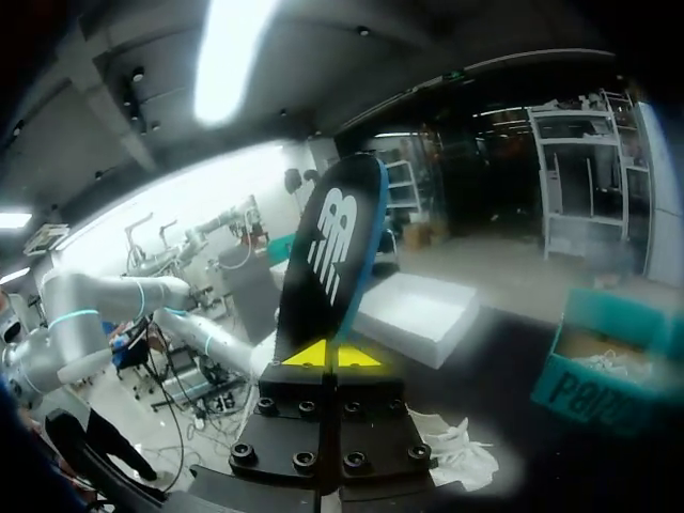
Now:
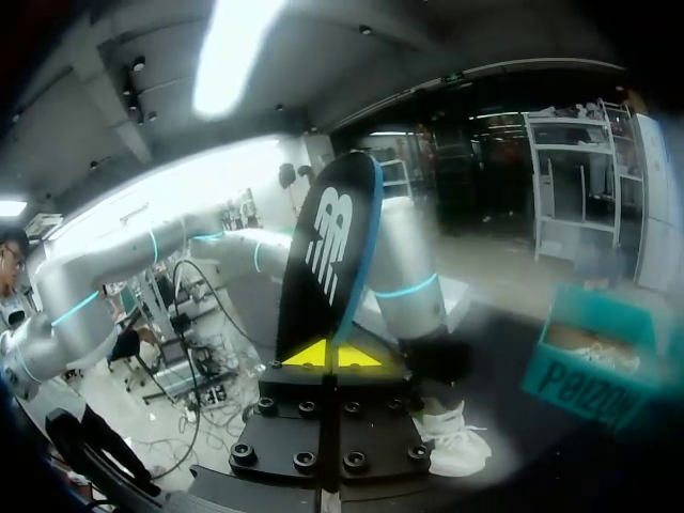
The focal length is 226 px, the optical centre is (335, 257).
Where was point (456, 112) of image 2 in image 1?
[460, 110]
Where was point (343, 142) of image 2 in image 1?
[348, 145]
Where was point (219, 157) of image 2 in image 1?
[224, 164]
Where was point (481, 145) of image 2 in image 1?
[486, 143]
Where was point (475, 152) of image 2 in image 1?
[480, 150]
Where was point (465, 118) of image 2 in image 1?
[469, 115]
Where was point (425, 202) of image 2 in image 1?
[432, 203]
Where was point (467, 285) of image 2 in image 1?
[476, 288]
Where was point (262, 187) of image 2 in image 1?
[267, 193]
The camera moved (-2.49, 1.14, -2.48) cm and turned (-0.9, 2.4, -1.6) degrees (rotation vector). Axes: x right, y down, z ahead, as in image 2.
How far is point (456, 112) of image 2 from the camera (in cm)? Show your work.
Same point in image 1: (460, 110)
Lens distortion: too large to triangulate
Depth ≈ 283.4 cm
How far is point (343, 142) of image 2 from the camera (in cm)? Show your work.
Same point in image 1: (348, 145)
Lens distortion: too large to triangulate
Depth ≈ 495.1 cm
